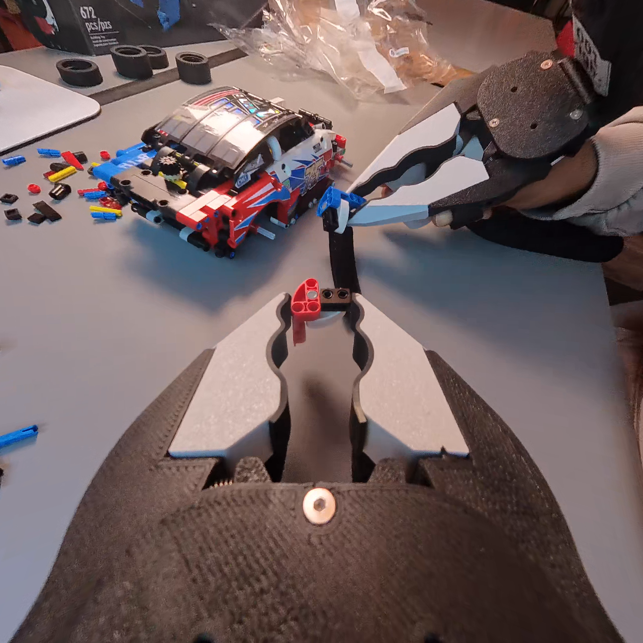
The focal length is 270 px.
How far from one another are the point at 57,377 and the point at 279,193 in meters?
0.19

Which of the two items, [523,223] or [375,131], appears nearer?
[523,223]

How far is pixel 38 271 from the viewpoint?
188 mm

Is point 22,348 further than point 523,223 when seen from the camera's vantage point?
No

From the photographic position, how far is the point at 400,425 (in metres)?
0.07

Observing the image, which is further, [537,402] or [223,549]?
[537,402]

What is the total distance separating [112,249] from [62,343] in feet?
0.27

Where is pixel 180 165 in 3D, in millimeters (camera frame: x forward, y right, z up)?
(185, -97, 107)

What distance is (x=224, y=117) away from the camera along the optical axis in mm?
202

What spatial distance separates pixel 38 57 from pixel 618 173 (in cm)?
66.0

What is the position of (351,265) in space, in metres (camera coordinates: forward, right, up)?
(0.228, 0.025, 0.047)

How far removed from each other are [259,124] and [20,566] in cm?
27.7

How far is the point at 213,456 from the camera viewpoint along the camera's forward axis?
62mm

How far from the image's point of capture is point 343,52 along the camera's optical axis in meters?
0.42

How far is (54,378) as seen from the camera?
153 mm

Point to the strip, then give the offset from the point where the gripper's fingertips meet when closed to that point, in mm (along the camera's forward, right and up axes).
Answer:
(342, 257), offset (76, 18, 40)

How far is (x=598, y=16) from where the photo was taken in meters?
0.12

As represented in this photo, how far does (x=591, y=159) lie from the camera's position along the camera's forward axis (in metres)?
0.20
